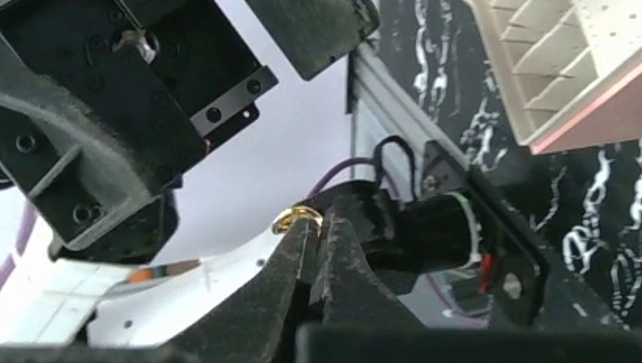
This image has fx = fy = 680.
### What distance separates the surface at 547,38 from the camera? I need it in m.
0.306

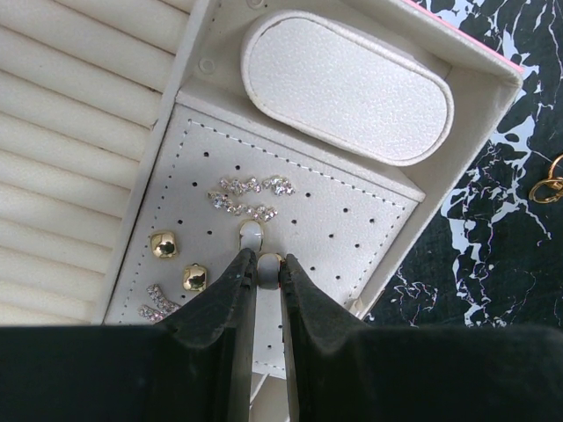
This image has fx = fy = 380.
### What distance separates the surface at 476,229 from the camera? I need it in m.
0.254

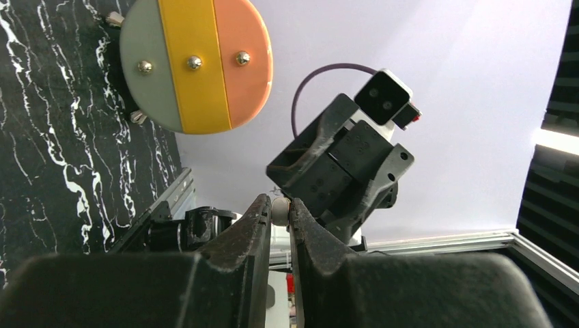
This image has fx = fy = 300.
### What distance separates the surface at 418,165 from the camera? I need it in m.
0.805

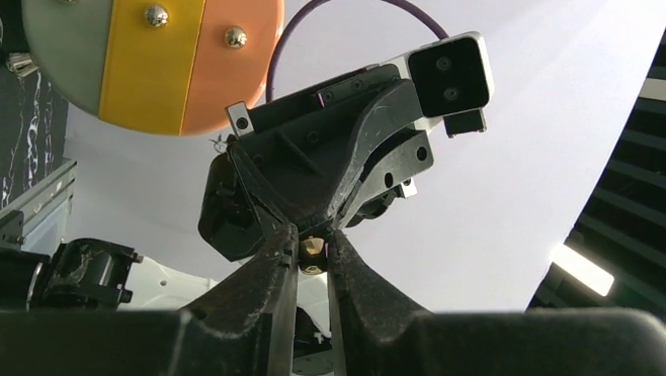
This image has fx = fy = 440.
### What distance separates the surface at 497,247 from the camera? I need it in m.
0.895

